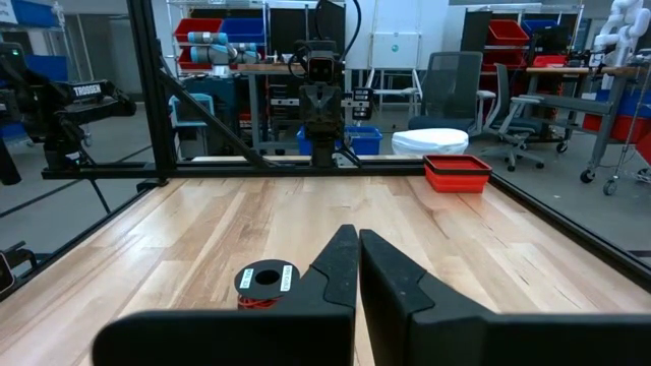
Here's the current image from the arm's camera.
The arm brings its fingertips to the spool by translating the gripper 7 centimeters left, 16 centimeters down and 20 centimeters forward.
